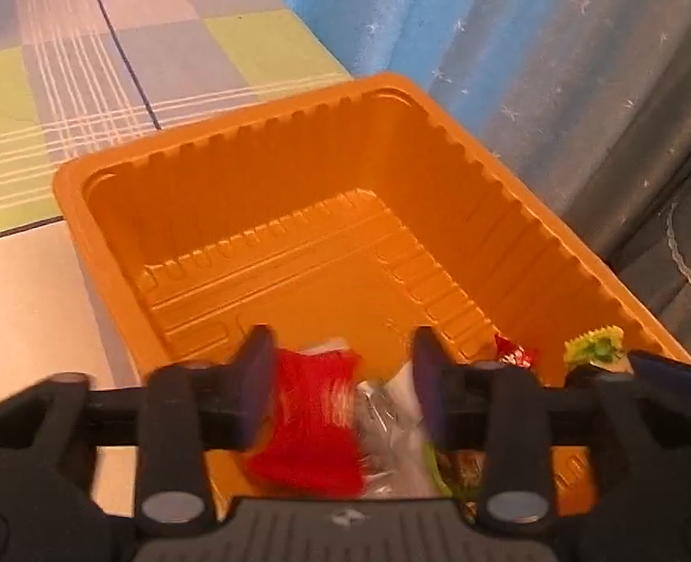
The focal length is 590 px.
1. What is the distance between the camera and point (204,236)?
About 30.5cm from the camera.
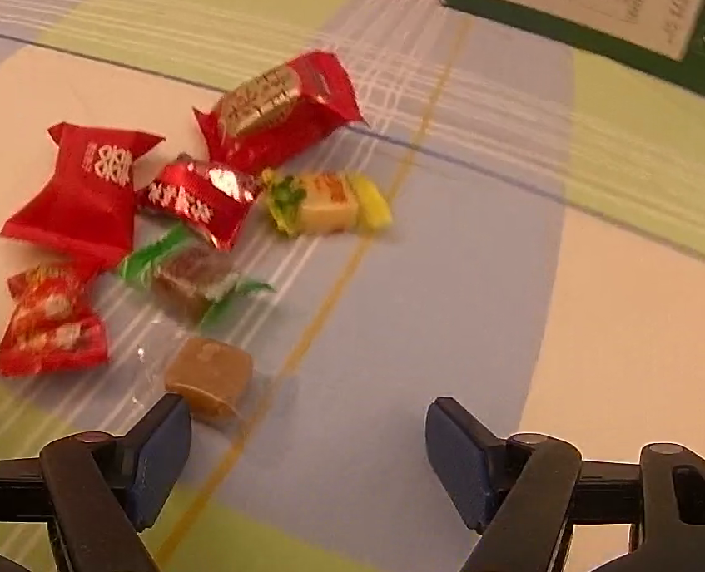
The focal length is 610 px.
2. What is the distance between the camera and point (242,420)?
About 17.1cm from the camera.
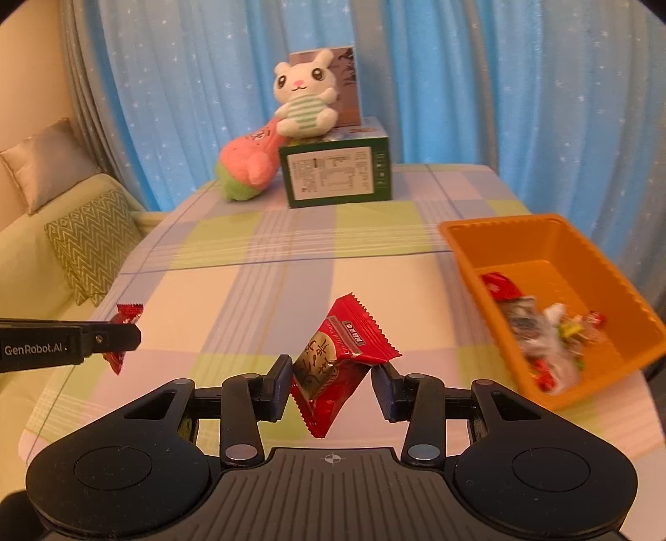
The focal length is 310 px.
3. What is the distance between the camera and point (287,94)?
About 50.9cm from the camera.
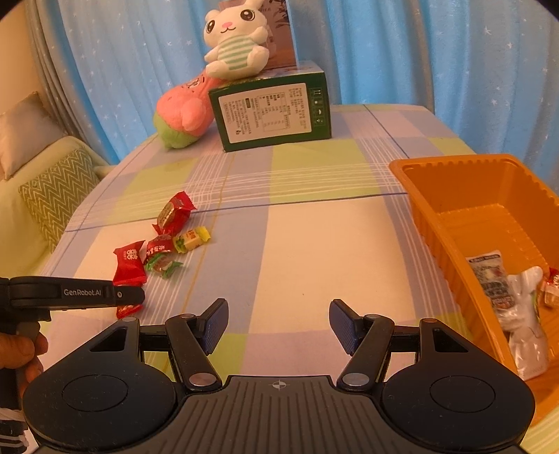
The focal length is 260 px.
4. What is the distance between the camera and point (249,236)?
About 30.3cm from the camera.
